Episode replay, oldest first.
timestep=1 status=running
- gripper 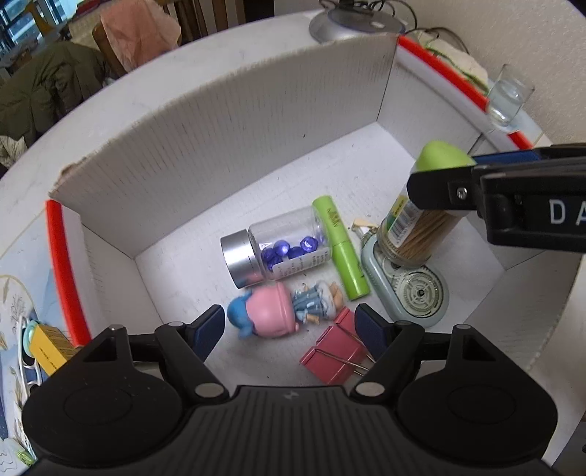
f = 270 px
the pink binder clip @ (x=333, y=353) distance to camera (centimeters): 16.9
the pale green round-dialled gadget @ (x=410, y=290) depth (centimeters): 18.3
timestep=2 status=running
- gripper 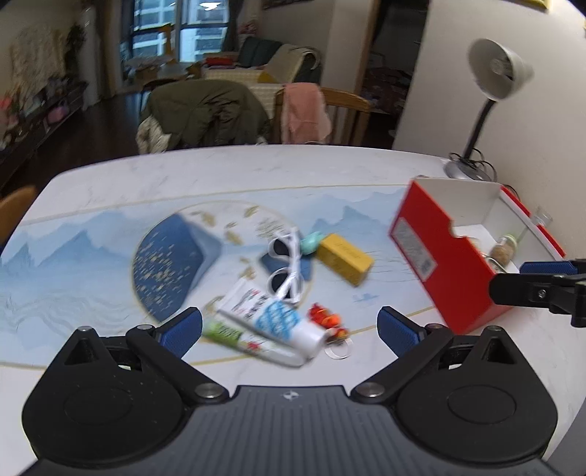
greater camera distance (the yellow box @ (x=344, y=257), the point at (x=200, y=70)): point at (x=200, y=70)
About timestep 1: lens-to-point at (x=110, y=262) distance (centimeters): 15.9
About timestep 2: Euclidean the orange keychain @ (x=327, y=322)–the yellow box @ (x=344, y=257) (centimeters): 9.1
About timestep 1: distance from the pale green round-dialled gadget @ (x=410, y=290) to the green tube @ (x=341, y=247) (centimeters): 6.0
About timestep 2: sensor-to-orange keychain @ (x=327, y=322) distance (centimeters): 28.6
